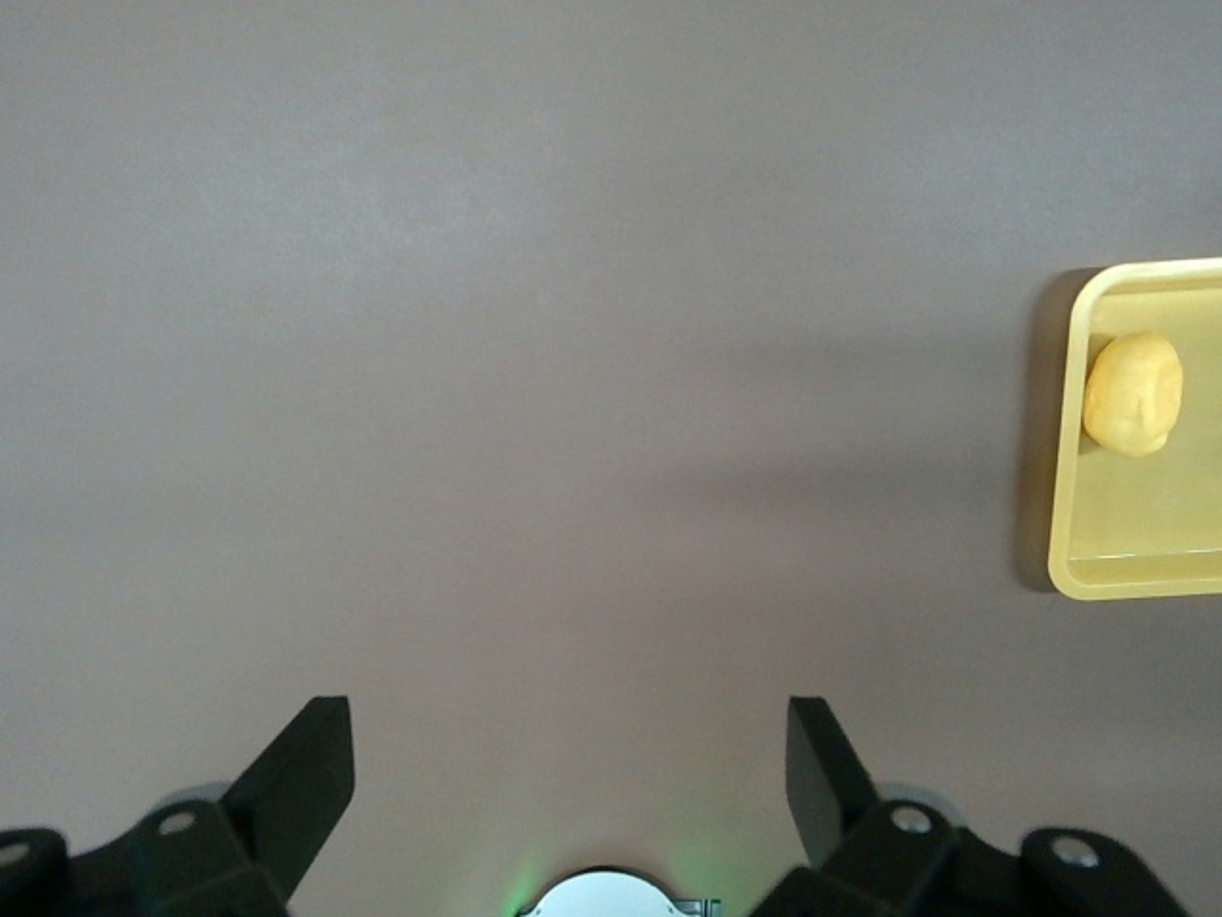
I want to know how far the tray located at (1070, 503) is from the camera. Answer in a sentence. Answer: Along the camera's viewing axis, the tray located at (1070, 503) is 22.4 inches out.
Figure out the length of the potato located at (1135, 394). Answer in a sentence. Answer: In the real world, the longest dimension of the potato located at (1135, 394) is about 3.4 inches.
the depth at the potato located at (1135, 394)? Answer in a sentence. Answer: Seen from the camera, the potato located at (1135, 394) lies at a depth of 20.2 inches.
